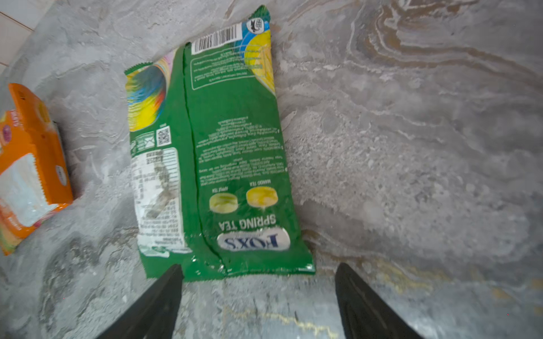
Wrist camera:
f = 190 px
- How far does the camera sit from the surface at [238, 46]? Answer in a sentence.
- Along the camera's viewing axis, the surface at [238, 46] is 13 centimeters out.
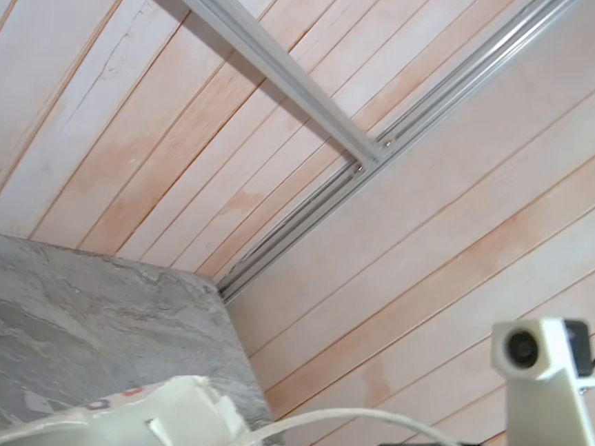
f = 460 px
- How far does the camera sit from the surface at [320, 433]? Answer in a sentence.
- Along the camera's viewing axis, the surface at [320, 433] is 78 centimeters out.
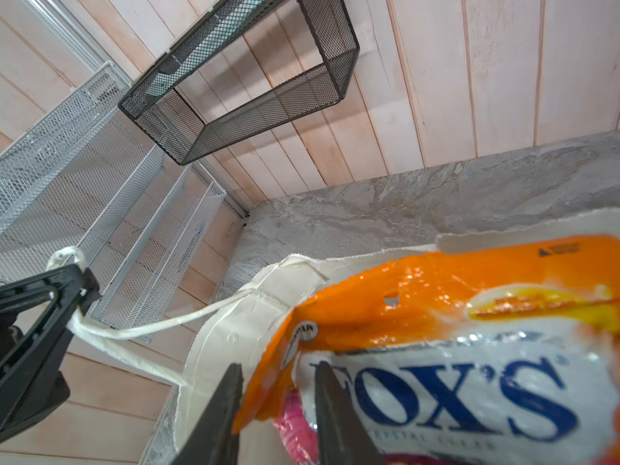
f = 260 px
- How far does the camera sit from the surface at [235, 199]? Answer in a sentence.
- Along the camera's viewing axis, the surface at [235, 199] is 72 centimeters out.
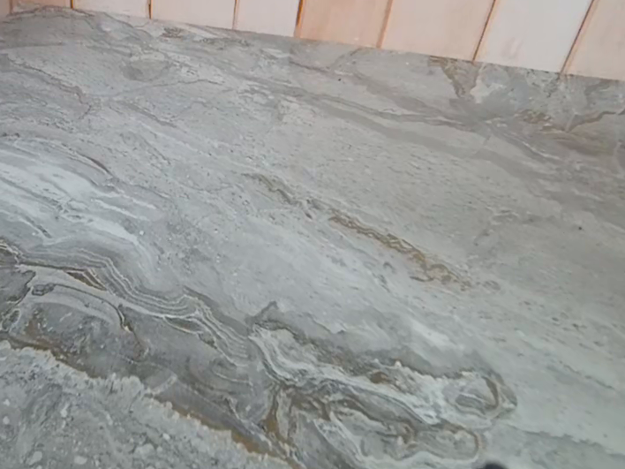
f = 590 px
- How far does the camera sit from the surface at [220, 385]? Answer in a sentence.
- Along the camera's viewing axis, the surface at [220, 385] is 24 centimeters out.
